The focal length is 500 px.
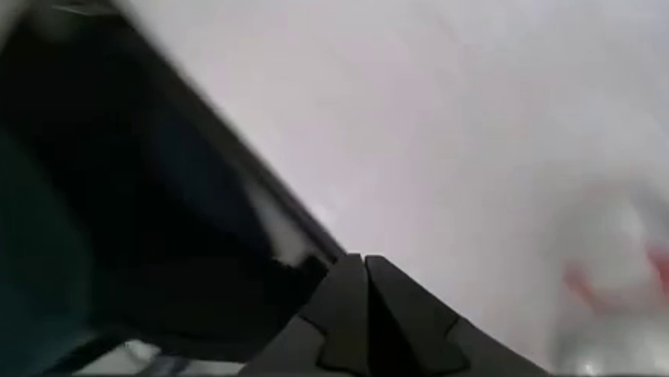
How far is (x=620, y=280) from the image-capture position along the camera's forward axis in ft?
0.712

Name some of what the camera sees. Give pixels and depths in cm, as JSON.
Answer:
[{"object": "blurred can", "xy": [623, 295], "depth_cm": 21.8}]

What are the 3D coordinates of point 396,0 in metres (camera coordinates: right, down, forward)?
(0.027, -0.082, 0.218)

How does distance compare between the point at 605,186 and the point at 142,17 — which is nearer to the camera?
the point at 605,186

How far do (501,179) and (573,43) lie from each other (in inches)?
2.46

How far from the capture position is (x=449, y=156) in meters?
0.230

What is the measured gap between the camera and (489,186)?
227 mm

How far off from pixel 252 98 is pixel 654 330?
0.713 feet

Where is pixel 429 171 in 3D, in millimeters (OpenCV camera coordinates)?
(45, -8, 236)

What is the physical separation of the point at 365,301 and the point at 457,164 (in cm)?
16.0

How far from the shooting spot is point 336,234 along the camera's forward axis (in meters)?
0.267

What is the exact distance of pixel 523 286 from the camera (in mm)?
235

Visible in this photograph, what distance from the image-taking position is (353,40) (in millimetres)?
231

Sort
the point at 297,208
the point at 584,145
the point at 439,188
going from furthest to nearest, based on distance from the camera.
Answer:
the point at 297,208 > the point at 439,188 > the point at 584,145

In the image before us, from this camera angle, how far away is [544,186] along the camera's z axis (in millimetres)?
218

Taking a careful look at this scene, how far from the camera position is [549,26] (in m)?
0.198

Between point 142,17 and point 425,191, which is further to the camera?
point 142,17

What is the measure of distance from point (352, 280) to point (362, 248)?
17.5cm
